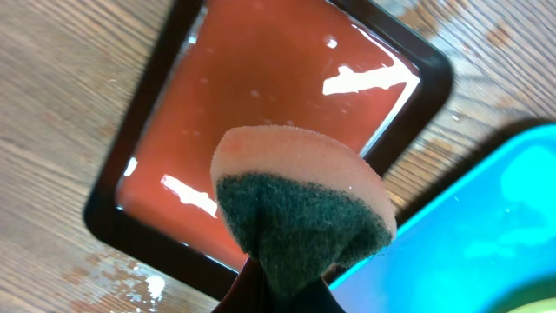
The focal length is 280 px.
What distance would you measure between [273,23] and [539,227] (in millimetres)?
300

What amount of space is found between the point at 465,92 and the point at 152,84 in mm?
246

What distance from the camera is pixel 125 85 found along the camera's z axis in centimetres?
23.7

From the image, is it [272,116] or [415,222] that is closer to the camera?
[272,116]

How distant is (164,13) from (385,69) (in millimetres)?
175

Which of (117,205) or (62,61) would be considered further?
(117,205)

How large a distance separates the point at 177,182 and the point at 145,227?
6.1cm

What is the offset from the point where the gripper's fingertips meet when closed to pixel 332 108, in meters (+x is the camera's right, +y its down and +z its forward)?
(0.044, -0.074, 0.135)

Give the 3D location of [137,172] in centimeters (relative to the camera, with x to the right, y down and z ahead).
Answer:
(-12.9, 1.4, 25.8)

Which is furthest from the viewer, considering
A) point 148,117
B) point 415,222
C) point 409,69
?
point 415,222

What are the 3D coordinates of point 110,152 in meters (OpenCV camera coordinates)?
(-0.133, -0.004, 0.222)

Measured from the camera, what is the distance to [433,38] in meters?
0.213

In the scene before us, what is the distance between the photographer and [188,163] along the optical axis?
254 millimetres

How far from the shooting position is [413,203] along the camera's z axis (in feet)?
0.861

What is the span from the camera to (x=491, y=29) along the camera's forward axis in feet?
0.681

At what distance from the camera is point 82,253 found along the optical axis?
30.3 cm

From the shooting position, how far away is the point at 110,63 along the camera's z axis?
0.757ft

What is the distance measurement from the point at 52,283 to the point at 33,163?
14.9 cm

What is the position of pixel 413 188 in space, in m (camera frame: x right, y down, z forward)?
(0.123, 0.028, 0.257)

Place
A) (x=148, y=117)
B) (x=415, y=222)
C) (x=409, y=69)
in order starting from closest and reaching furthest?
(x=409, y=69), (x=148, y=117), (x=415, y=222)

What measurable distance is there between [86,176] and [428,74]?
0.313m

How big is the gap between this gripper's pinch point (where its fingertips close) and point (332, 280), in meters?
0.218

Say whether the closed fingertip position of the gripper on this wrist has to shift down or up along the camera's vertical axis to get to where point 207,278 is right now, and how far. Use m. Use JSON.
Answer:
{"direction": "down", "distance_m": 0.083}

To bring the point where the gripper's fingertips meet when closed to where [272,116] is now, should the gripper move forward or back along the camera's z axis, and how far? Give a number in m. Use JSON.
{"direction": "forward", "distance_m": 0.140}

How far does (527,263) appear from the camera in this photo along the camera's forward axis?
0.273 m

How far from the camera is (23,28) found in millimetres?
224

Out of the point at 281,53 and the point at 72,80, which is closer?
the point at 281,53
